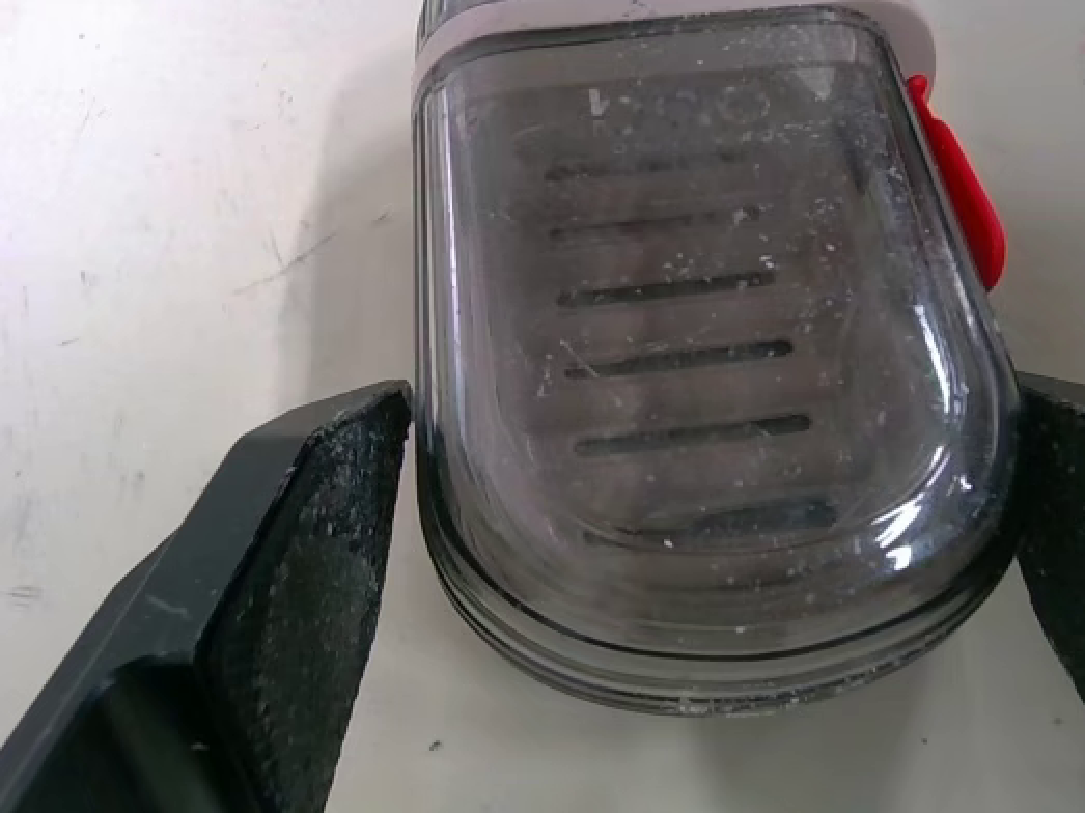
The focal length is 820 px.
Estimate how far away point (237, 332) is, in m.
0.130
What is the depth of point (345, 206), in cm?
14.3
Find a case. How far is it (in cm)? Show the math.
Location: (706, 384)
Edges: (417, 303), (985, 299)
Span in the image = sqrt((985 - 417)^2 + (303 - 299)^2) = 568 px
True span ≈ 6.5 cm
Distance from the camera = focal length * true span / span in the image = 820 * 6.5 / 568 = 9.4 cm
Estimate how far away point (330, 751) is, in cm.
7.5
